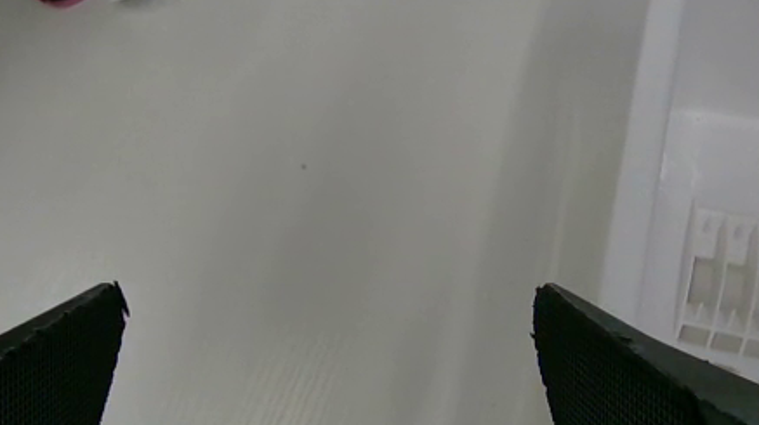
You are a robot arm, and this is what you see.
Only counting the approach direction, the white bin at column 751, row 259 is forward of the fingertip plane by 117 millimeters.
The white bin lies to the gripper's right.
